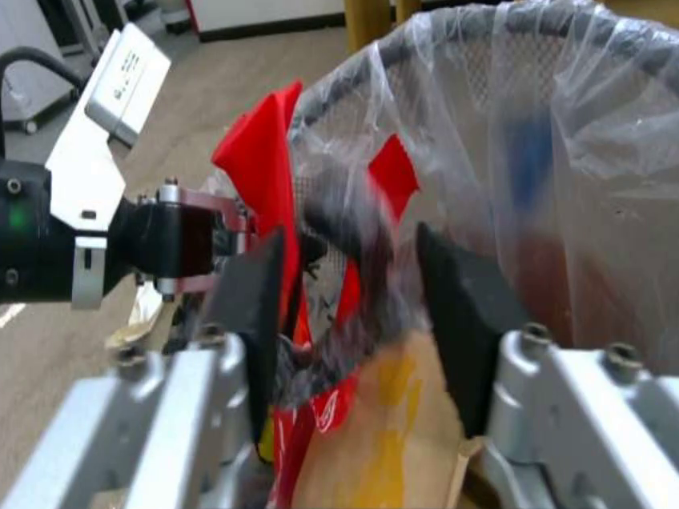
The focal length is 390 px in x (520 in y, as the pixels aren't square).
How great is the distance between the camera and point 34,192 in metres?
0.157

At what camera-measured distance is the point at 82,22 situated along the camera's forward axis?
1.993 metres

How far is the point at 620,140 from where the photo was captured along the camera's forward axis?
0.167 meters

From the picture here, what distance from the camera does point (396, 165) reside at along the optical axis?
19.9 cm

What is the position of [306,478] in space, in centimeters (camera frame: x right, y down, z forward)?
(-1.7, 8.4, 19.2)

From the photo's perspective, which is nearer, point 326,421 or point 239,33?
point 326,421

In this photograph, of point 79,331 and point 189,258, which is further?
point 79,331

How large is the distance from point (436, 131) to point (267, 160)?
97 millimetres

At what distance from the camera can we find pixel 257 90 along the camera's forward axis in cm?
152.5

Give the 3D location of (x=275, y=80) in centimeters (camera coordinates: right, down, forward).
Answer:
(-25.8, -51.9, 154.8)

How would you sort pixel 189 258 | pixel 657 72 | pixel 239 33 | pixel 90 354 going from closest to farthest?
pixel 657 72 → pixel 189 258 → pixel 90 354 → pixel 239 33

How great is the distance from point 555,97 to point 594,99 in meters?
0.017

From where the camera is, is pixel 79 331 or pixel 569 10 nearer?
pixel 569 10

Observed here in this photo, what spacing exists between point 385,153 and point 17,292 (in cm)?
17.3

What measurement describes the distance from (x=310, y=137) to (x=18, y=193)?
5.58 inches

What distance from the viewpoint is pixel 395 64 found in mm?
214

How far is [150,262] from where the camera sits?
172mm

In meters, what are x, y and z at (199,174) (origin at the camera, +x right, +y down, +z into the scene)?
(-0.428, -0.182, 1.177)

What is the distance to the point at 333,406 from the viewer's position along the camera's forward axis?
17.8 cm

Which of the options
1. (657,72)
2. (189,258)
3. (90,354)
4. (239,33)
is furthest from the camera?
(239,33)

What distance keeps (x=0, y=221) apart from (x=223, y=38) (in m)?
2.157

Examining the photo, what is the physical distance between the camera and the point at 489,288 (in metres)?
0.094

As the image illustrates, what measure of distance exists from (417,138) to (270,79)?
146.3 cm
